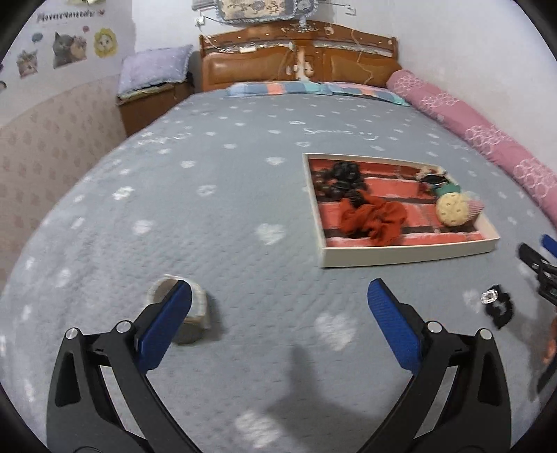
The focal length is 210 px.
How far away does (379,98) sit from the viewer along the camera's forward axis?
1203 mm

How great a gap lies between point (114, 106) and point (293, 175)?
1.861 meters

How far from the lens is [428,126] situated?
810mm

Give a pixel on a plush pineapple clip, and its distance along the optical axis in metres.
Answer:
[452, 209], 0.263 metres

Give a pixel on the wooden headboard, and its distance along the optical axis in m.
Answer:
(299, 59), 1.384 m

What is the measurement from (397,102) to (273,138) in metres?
1.225

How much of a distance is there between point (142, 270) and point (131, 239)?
2.83 inches

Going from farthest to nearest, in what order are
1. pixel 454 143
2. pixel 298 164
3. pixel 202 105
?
pixel 202 105 > pixel 454 143 > pixel 298 164

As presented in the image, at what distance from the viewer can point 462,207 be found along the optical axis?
0.835 feet

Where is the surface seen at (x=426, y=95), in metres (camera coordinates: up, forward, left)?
(0.858, 1.012, -1.004)

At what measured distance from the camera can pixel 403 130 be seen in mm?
698

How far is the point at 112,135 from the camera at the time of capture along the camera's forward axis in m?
1.284

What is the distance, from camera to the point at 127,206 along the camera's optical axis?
13.07 inches

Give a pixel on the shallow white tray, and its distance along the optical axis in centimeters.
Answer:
(399, 257), 22.8 centimeters

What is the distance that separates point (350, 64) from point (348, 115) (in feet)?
3.508

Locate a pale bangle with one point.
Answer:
[189,315]

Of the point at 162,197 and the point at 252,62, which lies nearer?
the point at 162,197

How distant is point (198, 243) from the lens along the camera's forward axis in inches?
10.63

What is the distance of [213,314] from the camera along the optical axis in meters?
0.198

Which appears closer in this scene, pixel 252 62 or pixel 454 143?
pixel 454 143

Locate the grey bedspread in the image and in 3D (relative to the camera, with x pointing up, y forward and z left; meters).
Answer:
(209, 216), at (0.009, 0.312, 0.103)

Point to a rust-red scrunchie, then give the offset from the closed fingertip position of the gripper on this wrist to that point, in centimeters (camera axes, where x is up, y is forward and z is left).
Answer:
(374, 221), offset (3.5, 11.9, -12.0)

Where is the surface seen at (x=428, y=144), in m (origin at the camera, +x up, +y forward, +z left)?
(0.275, 0.590, -0.532)
